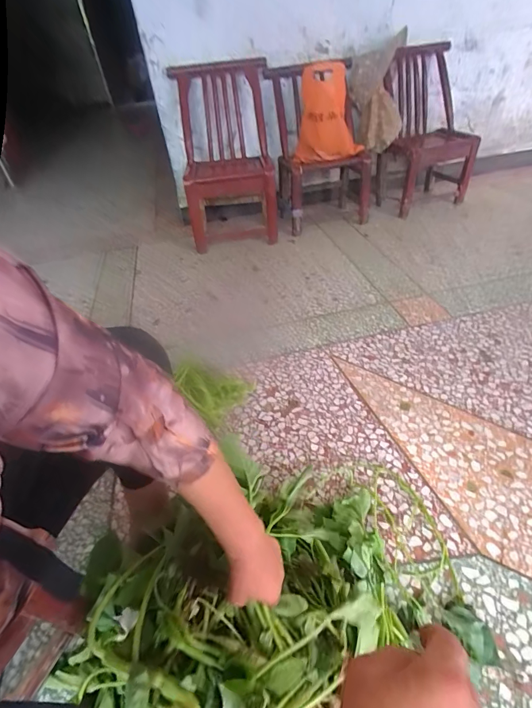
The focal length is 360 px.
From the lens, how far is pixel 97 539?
2.356 feet

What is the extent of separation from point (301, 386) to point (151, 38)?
145.5 cm

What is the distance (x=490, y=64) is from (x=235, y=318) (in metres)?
2.18

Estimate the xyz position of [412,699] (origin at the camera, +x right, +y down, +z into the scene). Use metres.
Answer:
(0.073, 0.171, 0.176)

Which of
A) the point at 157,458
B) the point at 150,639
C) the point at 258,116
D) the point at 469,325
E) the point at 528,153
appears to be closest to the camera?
the point at 157,458

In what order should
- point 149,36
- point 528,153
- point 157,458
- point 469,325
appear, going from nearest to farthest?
point 157,458 < point 469,325 < point 149,36 < point 528,153

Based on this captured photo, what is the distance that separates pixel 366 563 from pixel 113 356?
20.70 inches

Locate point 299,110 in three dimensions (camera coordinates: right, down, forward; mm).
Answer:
(151, -1096, 1600)

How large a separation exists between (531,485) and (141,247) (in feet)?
5.64

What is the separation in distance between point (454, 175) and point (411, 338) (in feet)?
4.46

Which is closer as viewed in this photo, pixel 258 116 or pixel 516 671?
pixel 516 671

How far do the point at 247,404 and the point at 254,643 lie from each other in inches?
21.44

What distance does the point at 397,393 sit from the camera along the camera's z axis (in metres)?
0.92

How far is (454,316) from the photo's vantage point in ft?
3.77

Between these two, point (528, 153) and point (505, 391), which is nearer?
point (505, 391)

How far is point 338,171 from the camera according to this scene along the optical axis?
64.71 inches

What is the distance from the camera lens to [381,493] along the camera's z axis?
2.412 feet

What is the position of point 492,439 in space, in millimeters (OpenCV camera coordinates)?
(511, 193, 804)

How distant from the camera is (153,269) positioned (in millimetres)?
1513

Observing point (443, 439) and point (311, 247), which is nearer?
point (443, 439)

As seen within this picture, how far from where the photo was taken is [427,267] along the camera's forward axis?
1409 millimetres

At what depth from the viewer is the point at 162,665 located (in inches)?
18.77

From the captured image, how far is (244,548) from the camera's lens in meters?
0.42
